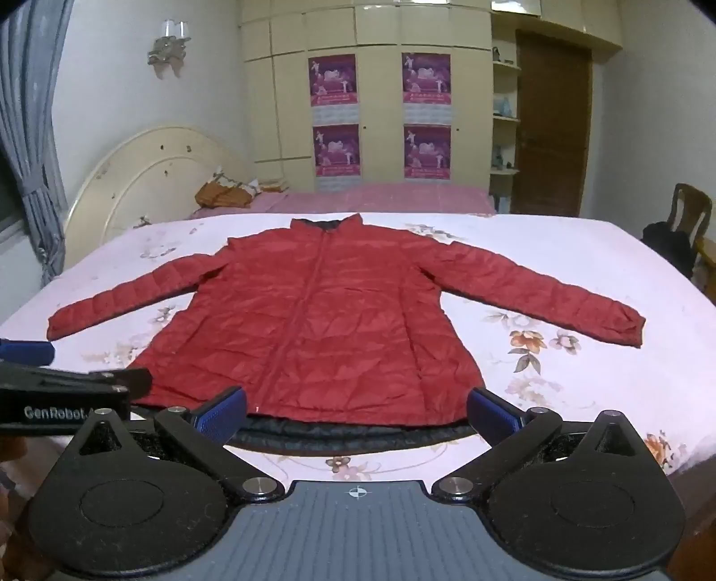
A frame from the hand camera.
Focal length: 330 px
depth from camera for point [358, 410]
Options: 5.8 inches | 2.6 inches | 1.2 inches | 12.7 inches
=> 12.7 inches
Say which is more distant from the camera: point [291, 160] or point [237, 320].
Options: point [291, 160] | point [237, 320]
=> point [291, 160]
Judging by depth only, is point [327, 301] nearer to the viewer than point [539, 153]?
Options: Yes | No
=> Yes
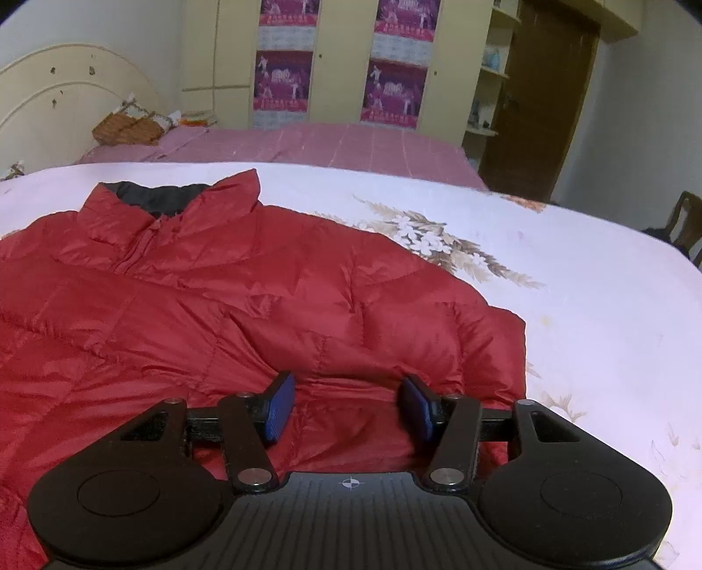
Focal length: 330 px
depth from camera for point [385, 59]
Options: 64.6 inches | 99.8 inches | 238.2 inches | 154.2 inches
=> 64.6 inches
Say which is more distant from the camera: point [531, 130] or point [266, 254].
Options: point [531, 130] | point [266, 254]
=> point [531, 130]
Judging by depth only, is point [172, 311] nearer to the viewer than point [259, 97]?
Options: No | Yes
=> Yes
